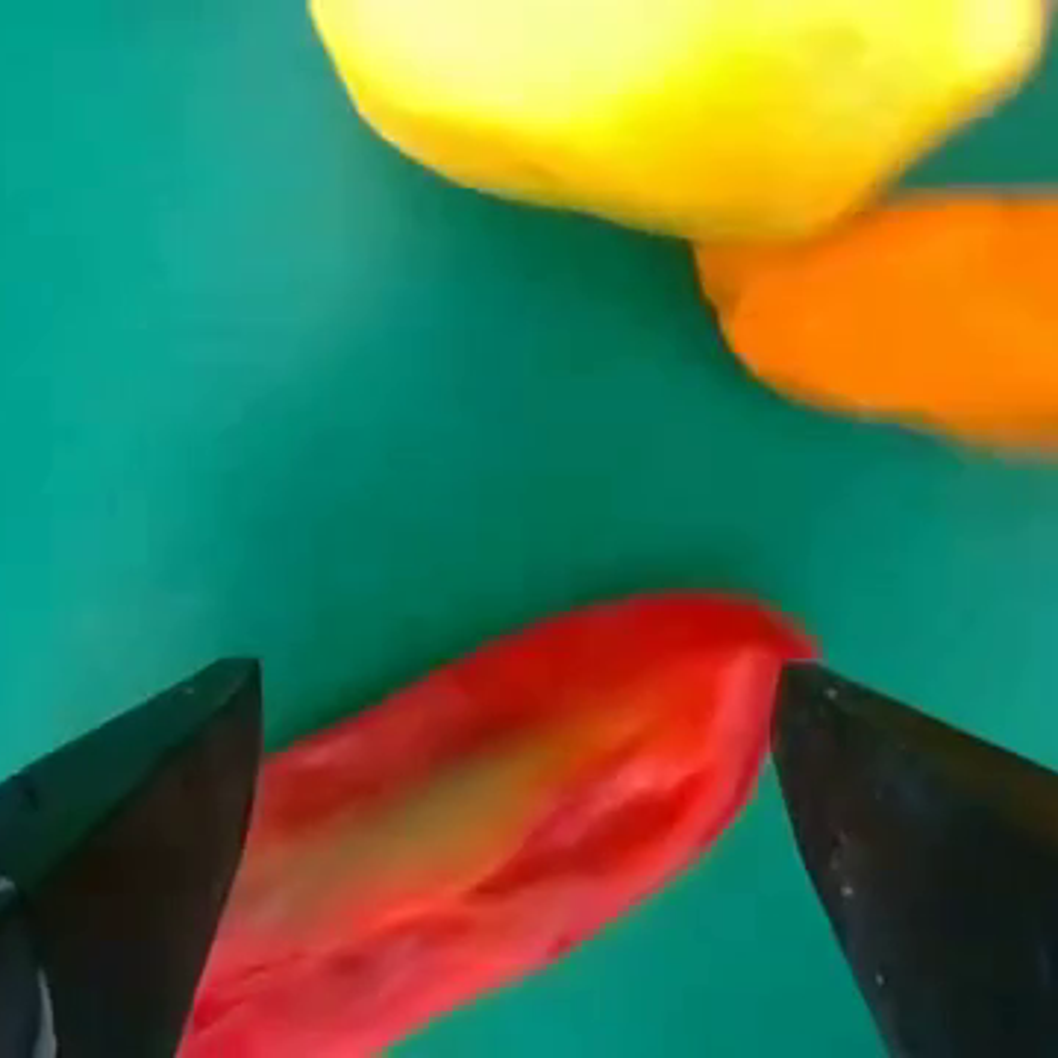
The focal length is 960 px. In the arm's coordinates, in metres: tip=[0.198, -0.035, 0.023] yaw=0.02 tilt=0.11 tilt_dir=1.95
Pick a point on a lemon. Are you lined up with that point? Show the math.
Lemon: pixel (683, 107)
Spot straight below the gripper: (514, 602)
Gap right in the image ≈ 0.013 m
Gap up in the image ≈ 0.063 m
Image right, in the arm's axes = (cos(yaw), sin(yaw)) = (cos(0.02), sin(0.02)) = (1.000, 0.020)
Image up, in the arm's axes = (-sin(yaw), cos(yaw)) = (-0.020, 1.000)
Move = gap right · image right + gap up · image up = 0.013 · (1.000, 0.020) + 0.063 · (-0.020, 1.000) = (0.012, 0.063) m
Goal = tip + move = (0.198, -0.035) + (0.012, 0.063) = (0.210, 0.028) m
Distance to move = √(0.012² + 0.063²) = 0.064 m
Lined up (within 0.02 m)? 0.064 ≥ 0.02, so no
